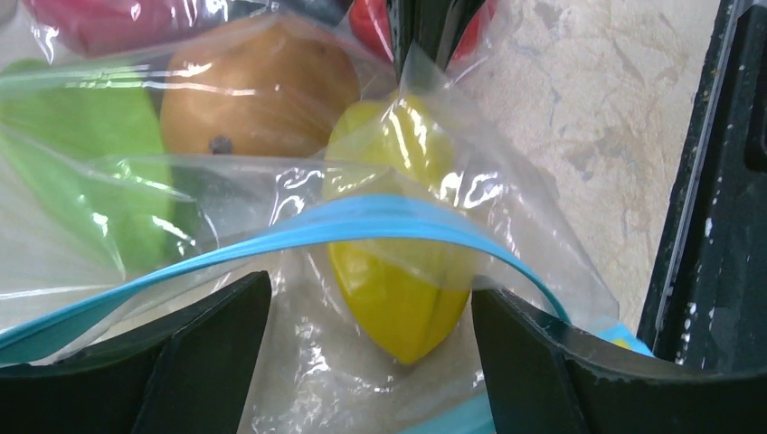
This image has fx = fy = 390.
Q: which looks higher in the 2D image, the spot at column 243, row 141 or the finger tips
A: the spot at column 243, row 141
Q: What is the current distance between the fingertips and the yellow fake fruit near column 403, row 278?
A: 1.4 inches
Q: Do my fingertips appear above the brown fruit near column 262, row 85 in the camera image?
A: no
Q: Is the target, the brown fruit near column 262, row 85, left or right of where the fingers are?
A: left
